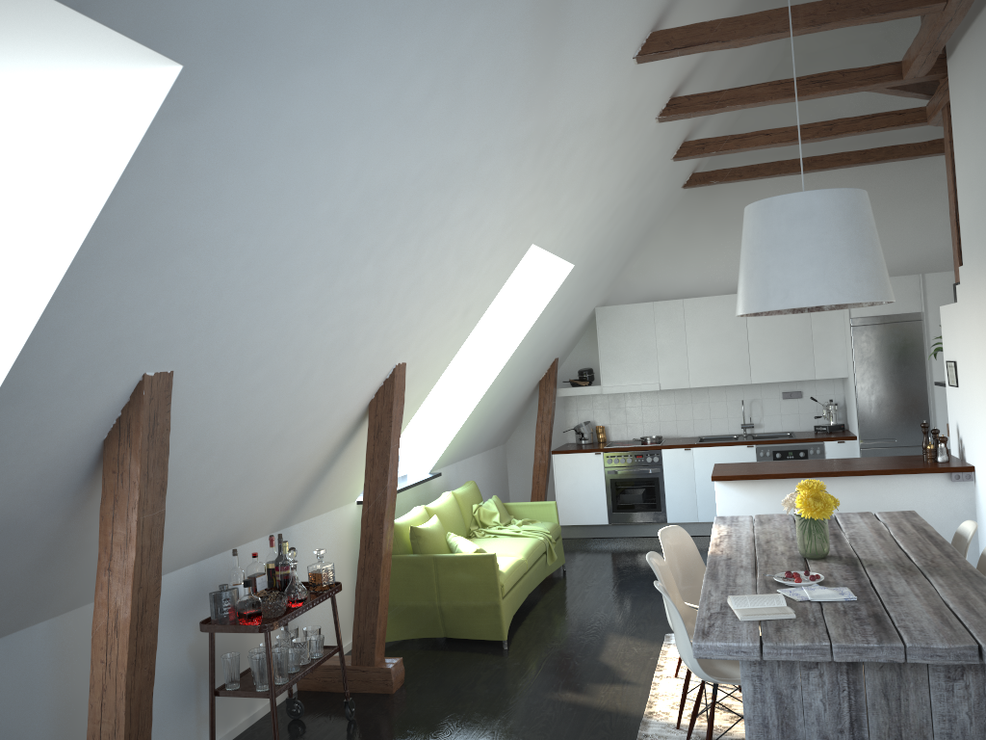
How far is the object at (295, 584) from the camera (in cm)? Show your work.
Opposite edges: (289, 550), (299, 607)
Physical span ~ 28.0 cm
Span in the image = sqrt((299 - 289)**2 + (607 - 550)**2) = 58 px
Focal length ~ 850 px
Depth = focal length * physical span / span in the image = 850 * 28.0 / 58 = 410.3 cm
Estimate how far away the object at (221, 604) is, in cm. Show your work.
Opposite edges: (223, 584), (223, 625)
Physical span ~ 18.7 cm
Span in the image = 625 - 584 = 41 px
Depth = focal length * physical span / span in the image = 850 * 18.7 / 41 = 387.7 cm
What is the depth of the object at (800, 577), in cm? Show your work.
Opposite edges: (778, 576), (823, 578)
Physical span ~ 19.3 cm
Span in the image = sqrt((823 - 778)**2 + (578 - 576)**2) = 45 px
Depth = focal length * physical span / span in the image = 850 * 19.3 / 45 = 364.6 cm
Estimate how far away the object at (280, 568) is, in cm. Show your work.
Opposite edges: (281, 533), (281, 591)
Physical span ~ 29.1 cm
Span in the image = 591 - 533 = 58 px
Depth = focal length * physical span / span in the image = 850 * 29.1 / 58 = 426.5 cm
